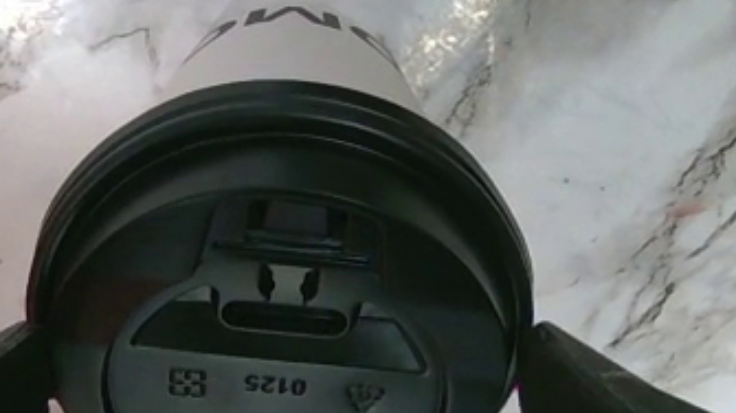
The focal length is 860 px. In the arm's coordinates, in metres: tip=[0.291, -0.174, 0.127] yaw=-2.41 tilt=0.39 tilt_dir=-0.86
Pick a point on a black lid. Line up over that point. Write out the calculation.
Black lid: pixel (282, 271)
Where the gripper would land: (283, 340)
Offset right in the picture ≈ 0.001 m
Offset up in the picture ≈ 0.019 m
Picture right, in the arm's axes = (cos(yaw), sin(yaw)) = (cos(-2.41), sin(-2.41)) = (-0.744, -0.668)
Picture up, in the arm's axes = (-sin(yaw), cos(yaw)) = (0.668, -0.744)
Move = offset right × picture right + offset up × picture up = 0.001 × (-0.744, -0.668) + 0.019 × (0.668, -0.744) = (0.012, -0.015) m
Goal = tip + move = (0.291, -0.174) + (0.012, -0.015) = (0.303, -0.189) m
Length of the move = √(0.012² + (-0.015)²) = 0.019 m
Lined up before moving (within 0.02 m)? 0.019 < 0.02, so yes
